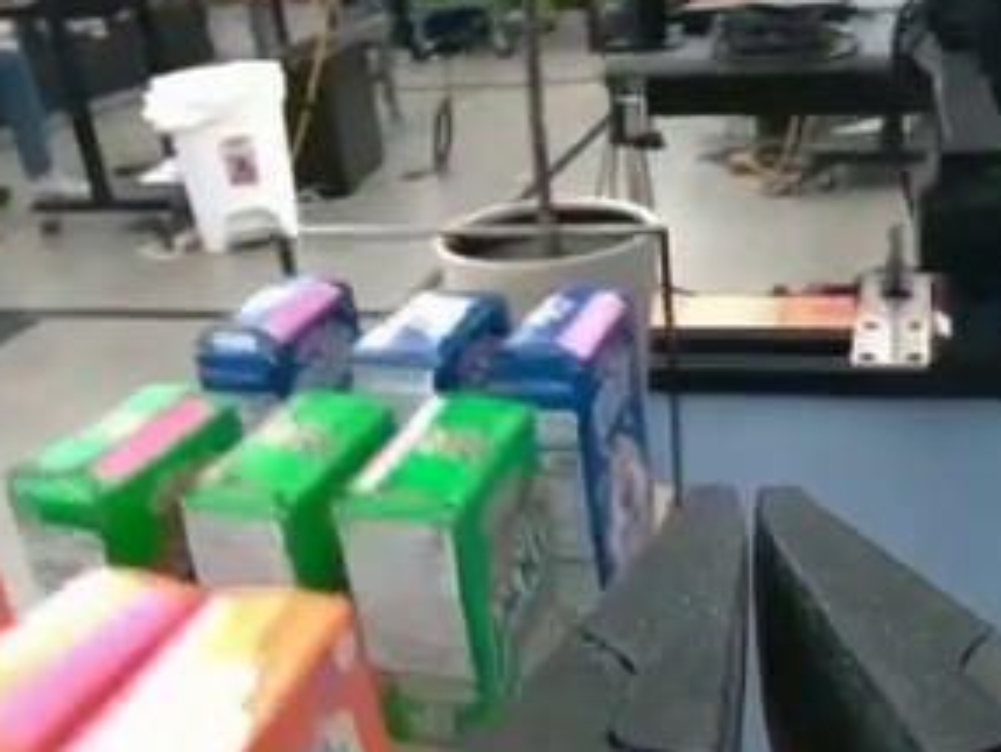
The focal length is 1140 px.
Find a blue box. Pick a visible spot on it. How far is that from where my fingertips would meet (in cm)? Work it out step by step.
Where the fingertips would meet: pixel (748, 534), depth ≈ 11.0 cm
Blue box: pixel (568, 362), depth ≈ 42.5 cm
Forward = object depth − fingertip depth = 42.5 − 11.0 = 31.5 cm
Right of the fingertips ≈ -3.8 cm
Down from the fingertips ≈ -0.9 cm
Total distance = √(forward² + right² + down²) = √(31.5² + (-3.8)² + (-0.9)²) = 31.7 cm
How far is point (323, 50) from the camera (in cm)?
411.7
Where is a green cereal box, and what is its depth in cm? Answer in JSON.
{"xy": [264, 494], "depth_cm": 34.5}
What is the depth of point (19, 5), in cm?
365.1
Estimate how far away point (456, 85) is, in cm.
522.8
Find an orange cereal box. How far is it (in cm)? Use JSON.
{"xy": [257, 690], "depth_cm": 25.9}
